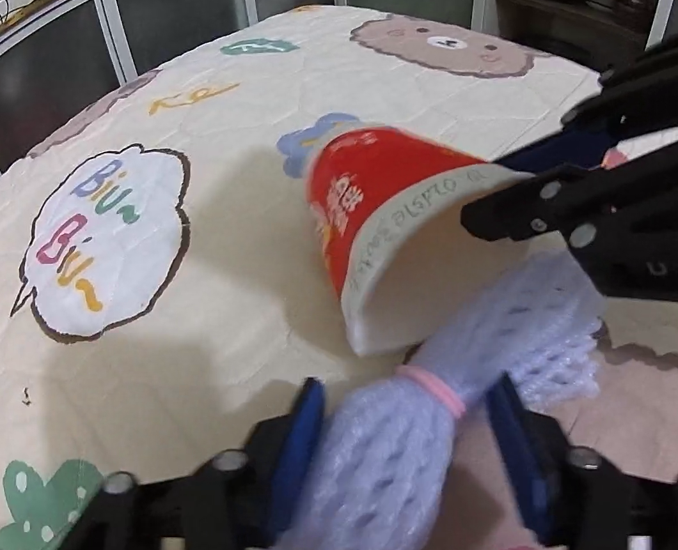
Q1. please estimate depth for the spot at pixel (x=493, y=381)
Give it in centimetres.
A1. 10.6 cm

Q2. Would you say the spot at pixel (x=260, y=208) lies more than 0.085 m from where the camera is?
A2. Yes

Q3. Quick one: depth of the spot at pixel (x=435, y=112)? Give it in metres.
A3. 0.263 m

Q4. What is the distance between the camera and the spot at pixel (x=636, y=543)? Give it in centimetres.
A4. 8.2 cm

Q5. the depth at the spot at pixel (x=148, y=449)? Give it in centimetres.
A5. 13.3 cm

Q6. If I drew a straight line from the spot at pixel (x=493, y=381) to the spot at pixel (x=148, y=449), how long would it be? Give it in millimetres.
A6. 131 mm

